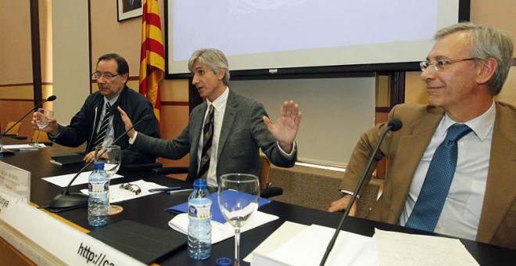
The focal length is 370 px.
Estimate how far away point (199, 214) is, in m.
0.90
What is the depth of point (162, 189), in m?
1.52
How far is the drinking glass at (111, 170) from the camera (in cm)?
137.3
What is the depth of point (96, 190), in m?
1.16
